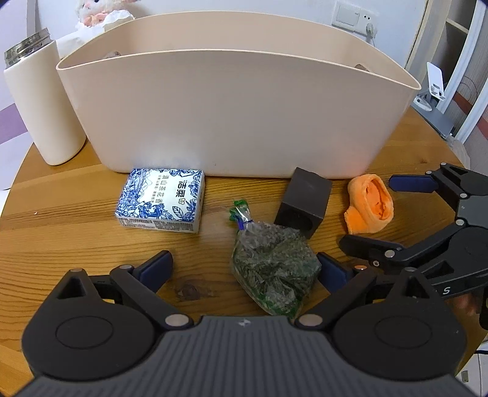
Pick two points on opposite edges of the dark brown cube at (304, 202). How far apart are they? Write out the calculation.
Real size ≈ 3.1 cm
Endpoints: (284, 193), (325, 212)
Size in the image = √((325 − 284)² + (212 − 193)²) = 45 px
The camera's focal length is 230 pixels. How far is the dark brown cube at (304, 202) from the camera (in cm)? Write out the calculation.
Distance = focal length × real size ÷ size in the image = 230 × 3.1 ÷ 45 = 15.8 cm
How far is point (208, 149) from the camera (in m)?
0.158
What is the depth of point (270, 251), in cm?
13.1
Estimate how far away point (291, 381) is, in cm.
3.7
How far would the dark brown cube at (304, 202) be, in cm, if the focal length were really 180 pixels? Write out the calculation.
Distance = focal length × real size ÷ size in the image = 180 × 3.1 ÷ 45 = 12.4 cm
